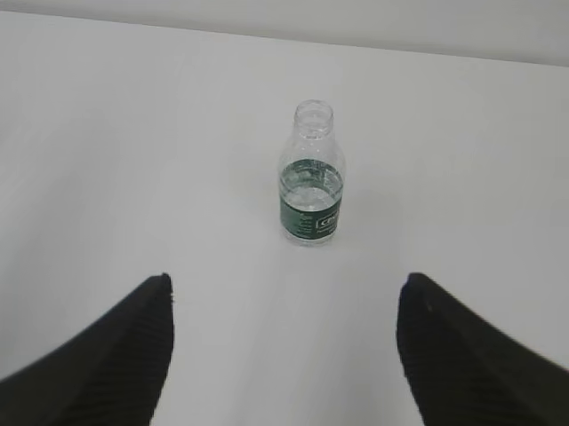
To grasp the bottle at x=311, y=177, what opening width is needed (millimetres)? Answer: 56 millimetres
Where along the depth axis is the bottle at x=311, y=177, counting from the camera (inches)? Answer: 14.4 inches
